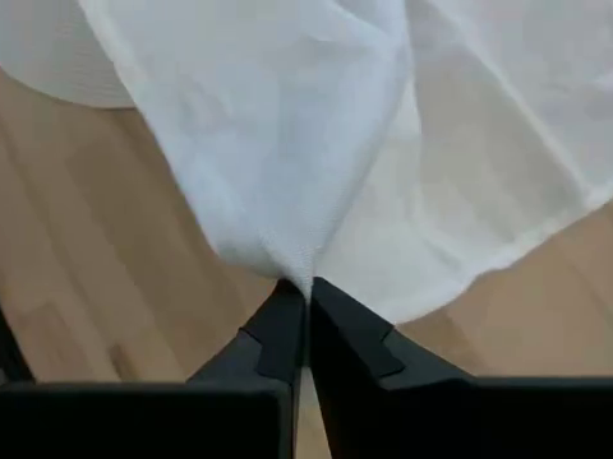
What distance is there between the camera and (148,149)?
1.072 ft

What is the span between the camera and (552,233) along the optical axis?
30.1 centimetres

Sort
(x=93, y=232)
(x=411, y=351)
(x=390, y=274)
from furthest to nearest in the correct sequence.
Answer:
(x=93, y=232), (x=390, y=274), (x=411, y=351)

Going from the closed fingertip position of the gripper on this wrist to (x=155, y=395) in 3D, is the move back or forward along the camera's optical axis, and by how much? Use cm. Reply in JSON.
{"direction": "back", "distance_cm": 7.7}

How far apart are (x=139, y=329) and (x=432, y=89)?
28.4cm

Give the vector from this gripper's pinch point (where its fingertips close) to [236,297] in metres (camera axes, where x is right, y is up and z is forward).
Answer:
(-0.055, -0.033, 0.200)

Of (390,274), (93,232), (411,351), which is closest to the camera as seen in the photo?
(411,351)

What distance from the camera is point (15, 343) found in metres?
0.315

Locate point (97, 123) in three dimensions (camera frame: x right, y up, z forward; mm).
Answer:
(-174, 89, 332)

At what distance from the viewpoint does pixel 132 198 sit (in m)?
0.323

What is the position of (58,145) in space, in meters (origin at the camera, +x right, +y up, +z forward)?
(-0.209, 0.070, 0.332)

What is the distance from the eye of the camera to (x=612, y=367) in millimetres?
291

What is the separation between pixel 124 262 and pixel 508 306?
286 mm

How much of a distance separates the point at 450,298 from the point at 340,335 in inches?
9.63

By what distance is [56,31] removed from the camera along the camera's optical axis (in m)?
0.342

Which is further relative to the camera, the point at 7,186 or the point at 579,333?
the point at 7,186

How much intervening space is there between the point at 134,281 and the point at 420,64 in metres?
0.271

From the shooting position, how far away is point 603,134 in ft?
1.003

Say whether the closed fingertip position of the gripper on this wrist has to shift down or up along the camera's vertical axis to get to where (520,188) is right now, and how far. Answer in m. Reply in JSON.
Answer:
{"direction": "up", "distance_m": 0.048}

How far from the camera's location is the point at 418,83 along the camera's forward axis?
309mm

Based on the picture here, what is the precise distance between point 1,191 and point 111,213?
103 millimetres

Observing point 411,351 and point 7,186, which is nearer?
point 411,351

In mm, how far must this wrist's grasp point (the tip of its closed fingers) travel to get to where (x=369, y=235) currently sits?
182

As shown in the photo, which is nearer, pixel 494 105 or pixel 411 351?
pixel 411 351

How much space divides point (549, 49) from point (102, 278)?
37.9cm

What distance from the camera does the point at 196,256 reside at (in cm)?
31.5

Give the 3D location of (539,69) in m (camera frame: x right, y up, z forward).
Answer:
(0.168, 0.116, 0.312)
